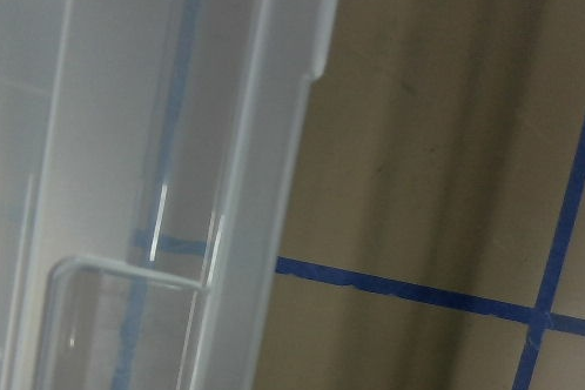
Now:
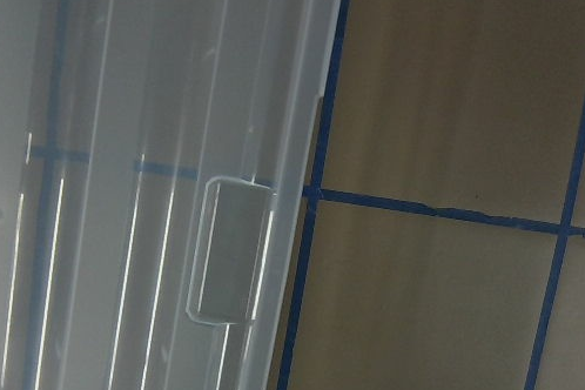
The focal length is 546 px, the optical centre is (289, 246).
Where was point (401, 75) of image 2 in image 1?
out of view
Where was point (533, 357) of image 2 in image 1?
out of view
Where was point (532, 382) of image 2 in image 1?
out of view
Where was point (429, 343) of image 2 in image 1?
out of view
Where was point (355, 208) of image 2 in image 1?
out of view
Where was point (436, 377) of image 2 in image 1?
out of view
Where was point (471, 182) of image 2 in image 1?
out of view
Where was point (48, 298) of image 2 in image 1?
out of view
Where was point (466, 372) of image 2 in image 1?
out of view
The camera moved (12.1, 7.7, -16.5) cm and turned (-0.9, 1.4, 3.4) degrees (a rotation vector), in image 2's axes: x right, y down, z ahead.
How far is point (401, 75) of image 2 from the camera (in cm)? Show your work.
In image 1: out of view, so can't triangulate
Depth by eye ≈ 48.1 cm
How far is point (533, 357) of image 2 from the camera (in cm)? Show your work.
In image 1: out of view, so can't triangulate
Depth by eye ≈ 52.3 cm
